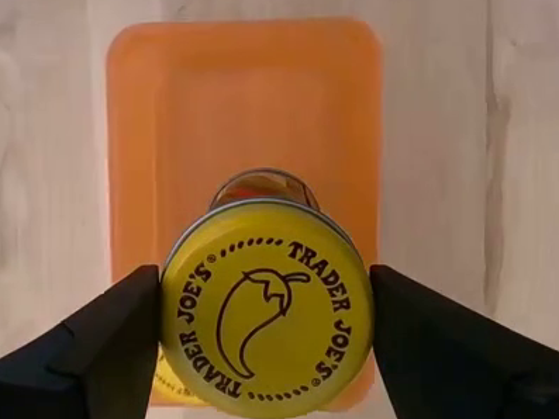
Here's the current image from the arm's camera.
Tell me the distance from the viewpoint to the spot at [307, 339]. Round it. Use a full sentence.
Relative to the camera, the spot at [307, 339] sits at a depth of 10 centimeters.
Which is the more faraway one, the orange tray located at [147, 125] or the yellow-lidded jar located at [266, 325]? Use a full sentence.
Of the orange tray located at [147, 125] and the yellow-lidded jar located at [266, 325], the more remote from the camera is the orange tray.
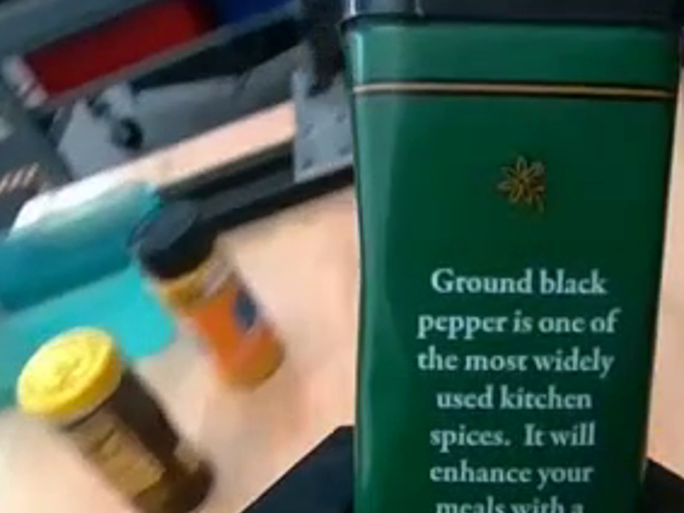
Tell me the distance from the viewpoint to the green black-pepper tin located at [513, 306]. Round it. Use a full sentence.
Relative to the camera, the green black-pepper tin located at [513, 306] sits at a depth of 7 centimeters.
Which is the more faraway one, the spot at [18, 330] or the spot at [59, 255]? Use a full sentence.
Of the spot at [18, 330] and the spot at [59, 255], the more remote from the camera is the spot at [59, 255].
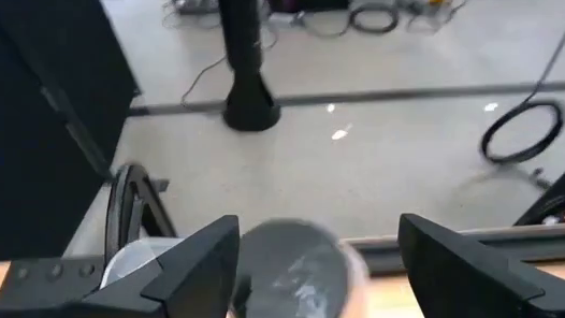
Tell me the distance from the viewpoint to the dark-lidded jar located at [290, 288]. Round it. Use a full sentence.
Relative to the camera, the dark-lidded jar located at [290, 288] sits at a depth of 14 centimeters.
Which is the more faraway one, the spot at [190, 239] or the spot at [19, 0]? Use a full sentence.
Of the spot at [190, 239] and the spot at [19, 0], the more remote from the camera is the spot at [19, 0].
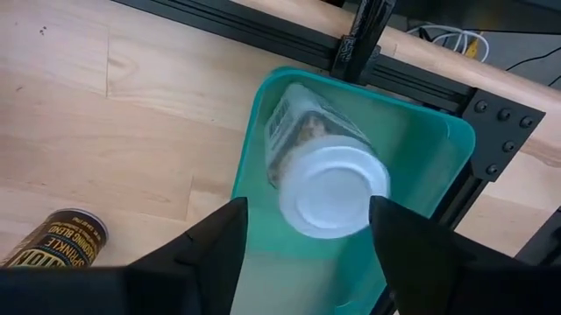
Tell me the distance from the viewpoint to the spot at [189, 215]. Round it. Use a full sentence.
Relative to the camera, the spot at [189, 215] sits at a depth of 25 centimeters.
Which is the more faraway one, the white-lidded jar located at [329, 189] or the spot at [226, 111]? Use a full sentence.
Of the white-lidded jar located at [329, 189] and the spot at [226, 111], the more remote from the camera is the spot at [226, 111].
